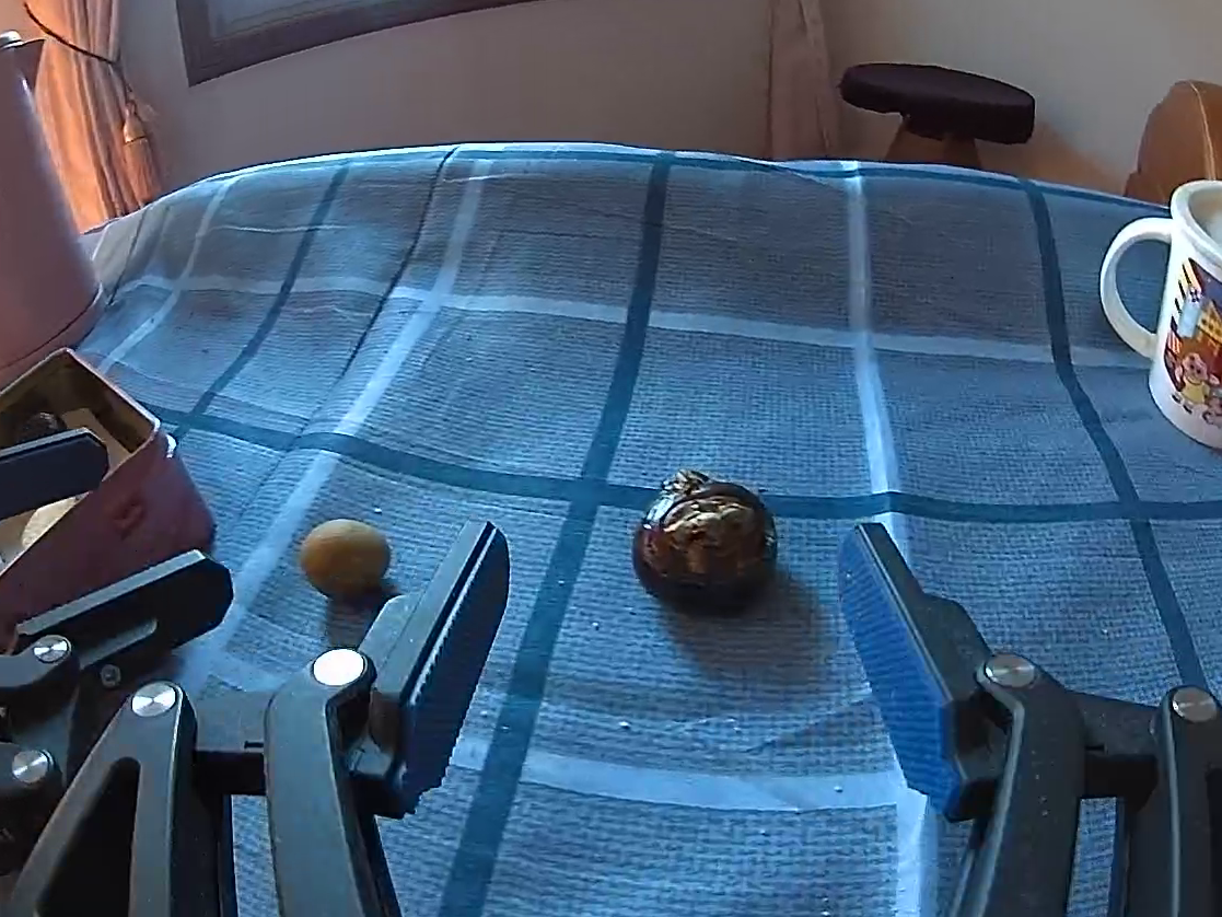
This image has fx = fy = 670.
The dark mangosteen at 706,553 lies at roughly 0.18 m from the camera.
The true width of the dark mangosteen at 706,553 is 0.04 m.
